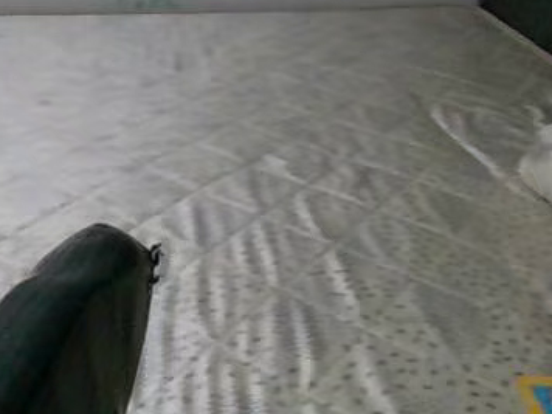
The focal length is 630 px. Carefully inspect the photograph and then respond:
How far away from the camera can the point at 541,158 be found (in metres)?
0.770

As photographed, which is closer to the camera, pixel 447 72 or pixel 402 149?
pixel 402 149

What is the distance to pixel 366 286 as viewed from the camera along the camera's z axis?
634 mm

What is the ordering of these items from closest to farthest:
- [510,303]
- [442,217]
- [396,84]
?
[510,303] → [442,217] → [396,84]

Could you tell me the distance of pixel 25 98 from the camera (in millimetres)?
991

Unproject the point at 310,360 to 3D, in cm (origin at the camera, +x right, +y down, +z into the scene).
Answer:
(3.1, 13.4, 54.7)

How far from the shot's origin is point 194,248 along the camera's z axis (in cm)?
67.9

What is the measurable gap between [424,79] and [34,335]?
42.96 inches

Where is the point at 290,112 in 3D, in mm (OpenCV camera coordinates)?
(23, -142, 968)

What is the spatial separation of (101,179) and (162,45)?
482mm

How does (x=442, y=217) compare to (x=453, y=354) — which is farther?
(x=442, y=217)

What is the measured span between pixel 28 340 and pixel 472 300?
0.603m

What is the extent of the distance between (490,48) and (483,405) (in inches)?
35.01

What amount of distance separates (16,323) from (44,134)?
0.883 metres

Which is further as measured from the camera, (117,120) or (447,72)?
(447,72)

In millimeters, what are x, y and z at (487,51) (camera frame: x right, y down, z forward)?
(406, -296, 1207)

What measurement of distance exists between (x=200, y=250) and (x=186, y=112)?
34.1 cm

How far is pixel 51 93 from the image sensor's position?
100.9cm

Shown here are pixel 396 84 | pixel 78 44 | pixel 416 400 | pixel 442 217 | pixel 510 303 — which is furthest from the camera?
pixel 78 44

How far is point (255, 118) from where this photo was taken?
950 millimetres

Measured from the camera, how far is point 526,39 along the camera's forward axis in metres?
1.256

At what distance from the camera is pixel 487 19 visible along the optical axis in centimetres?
136.8

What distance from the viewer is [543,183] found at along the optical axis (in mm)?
762
